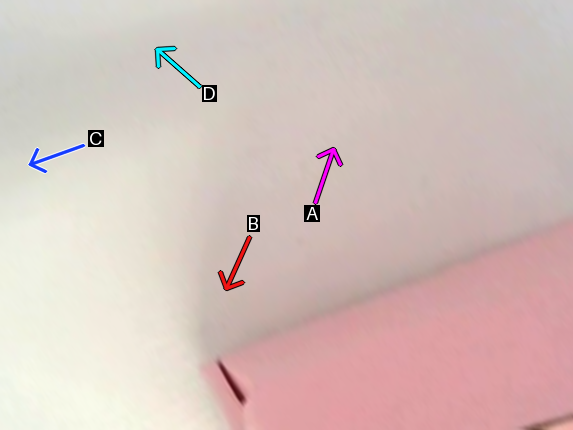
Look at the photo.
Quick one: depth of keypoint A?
It's roughly 22.3 centimeters from the lens.

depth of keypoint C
That's 21.2 centimeters.

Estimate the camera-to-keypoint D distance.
Somewhere near 21.7 centimeters.

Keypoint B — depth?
Depth: 21.8 centimeters.

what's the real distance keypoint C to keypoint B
About 7.7 centimeters apart.

